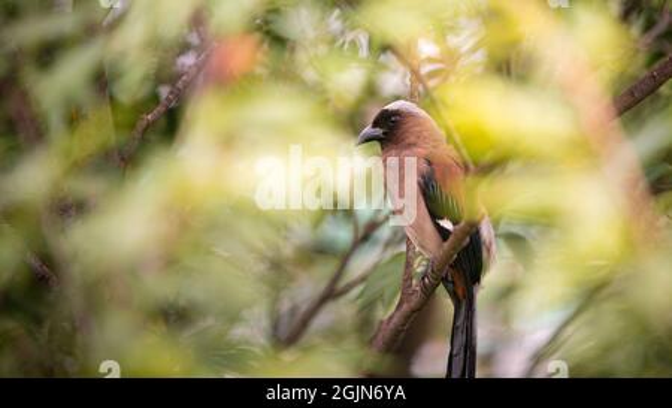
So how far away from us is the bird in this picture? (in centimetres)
The bird has a depth from the camera of 111 centimetres.
